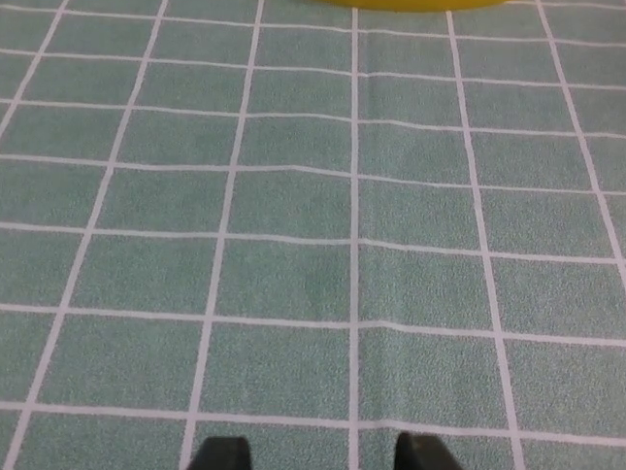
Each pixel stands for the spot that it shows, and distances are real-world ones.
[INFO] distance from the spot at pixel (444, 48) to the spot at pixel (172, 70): 5.4 in.
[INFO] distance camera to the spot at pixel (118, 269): 12.4 in.
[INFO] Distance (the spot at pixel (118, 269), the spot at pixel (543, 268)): 6.2 in.
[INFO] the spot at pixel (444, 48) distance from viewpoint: 17.5 in.
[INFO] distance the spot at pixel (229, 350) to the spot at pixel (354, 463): 2.3 in.
